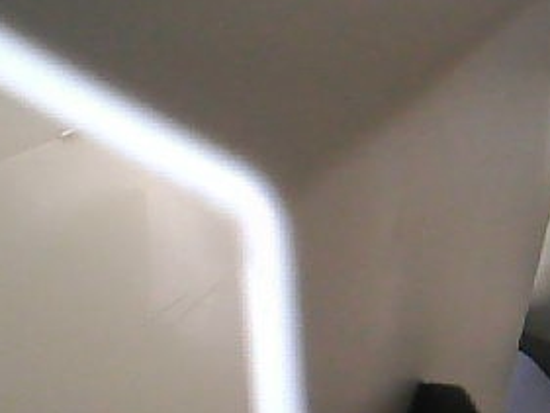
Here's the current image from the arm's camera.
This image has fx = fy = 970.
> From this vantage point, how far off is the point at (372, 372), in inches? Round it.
3 inches
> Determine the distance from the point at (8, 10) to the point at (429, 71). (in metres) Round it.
0.04 metres
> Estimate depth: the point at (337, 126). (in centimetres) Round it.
9 centimetres
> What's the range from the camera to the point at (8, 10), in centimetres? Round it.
7 centimetres
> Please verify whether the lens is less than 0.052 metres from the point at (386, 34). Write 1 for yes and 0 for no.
0
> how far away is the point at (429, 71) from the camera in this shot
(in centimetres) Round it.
9 centimetres
